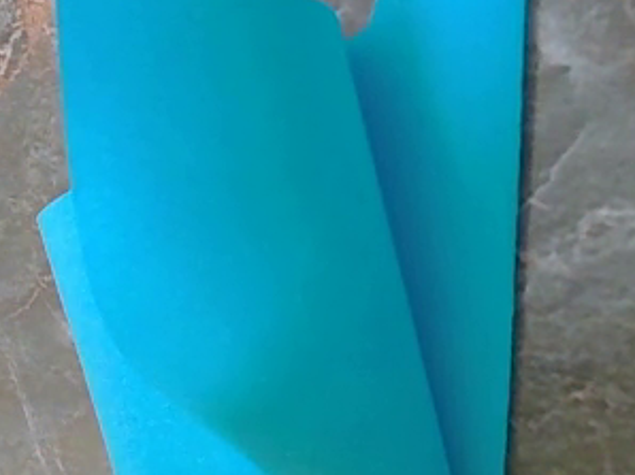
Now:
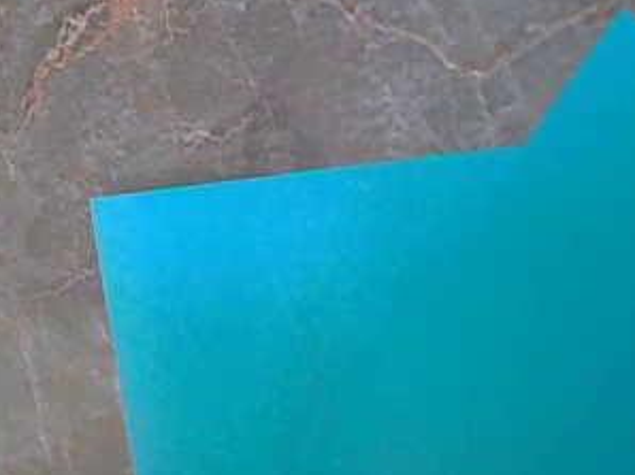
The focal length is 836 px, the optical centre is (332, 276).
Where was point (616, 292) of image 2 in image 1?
[453, 149]
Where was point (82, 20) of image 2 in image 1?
[7, 48]
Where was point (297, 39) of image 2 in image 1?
hidden
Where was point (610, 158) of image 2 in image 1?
[422, 27]
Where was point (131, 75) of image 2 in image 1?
[52, 85]
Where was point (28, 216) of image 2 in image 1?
out of view
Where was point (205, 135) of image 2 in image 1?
hidden
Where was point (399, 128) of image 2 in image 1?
hidden
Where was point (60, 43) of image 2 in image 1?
out of view
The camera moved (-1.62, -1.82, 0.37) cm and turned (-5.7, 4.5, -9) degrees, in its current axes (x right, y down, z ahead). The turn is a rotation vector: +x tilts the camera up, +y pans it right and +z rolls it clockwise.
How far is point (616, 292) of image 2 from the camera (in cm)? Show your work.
Match in image 1: (453, 149)
Lens distortion: small
Corrected for the turn = (453, 149) rotated by (5.7, -4.5, 9) degrees = (414, 80)
Disparity in y = 80 - 292 = -212 px
Pixels from centre = 80 - 276 = -196 px
Depth = (focal length * move down - pixels from centre * move ahead) / disparity = (836 * (-1.82) - (-196) * 0.37) / (-212) = (-1521.52 - (-72.52)) / (-212) = -1449 / (-212) = 6.8 cm
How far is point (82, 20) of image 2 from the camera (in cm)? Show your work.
Match in image 1: (7, 48)
Lens distortion: small
Corrected for the turn = (7, 48) rotated by (5.7, -4.5, 9) degrees = (-35, -111)
Disparity in y = -111 - 20 = -131 px
Pixels from centre = -111 - 276 = -387 px
Depth = (focal length * move down - pixels from centre * move ahead) / disparity = (836 * (-1.82) - (-387) * 0.37) / (-131) = (-1521.52 - (-143.19)) / (-131) = -1378.33 / (-131) = 10.5 cm
